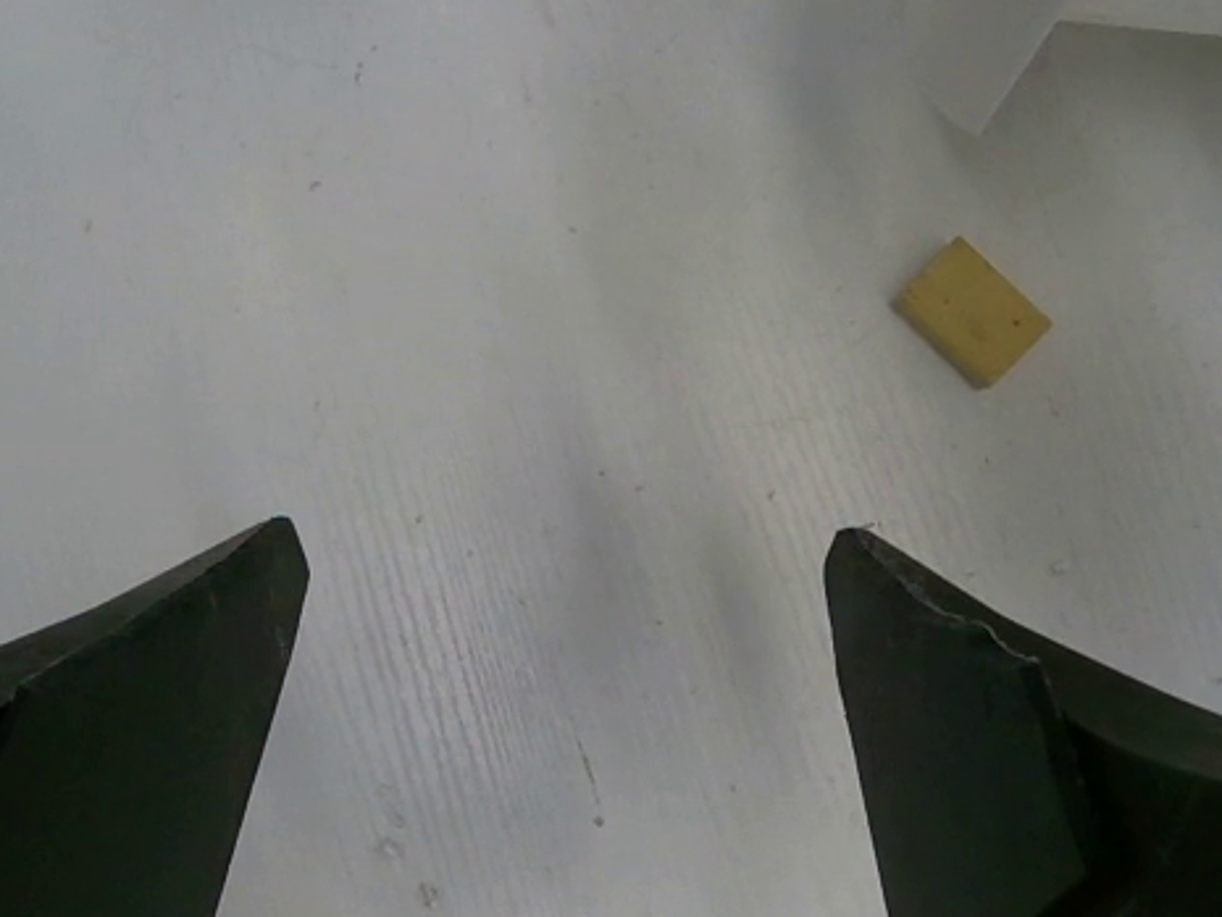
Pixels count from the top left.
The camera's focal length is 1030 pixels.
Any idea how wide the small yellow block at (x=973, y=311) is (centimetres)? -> ~3.2cm
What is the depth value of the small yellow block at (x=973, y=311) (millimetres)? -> ~252mm
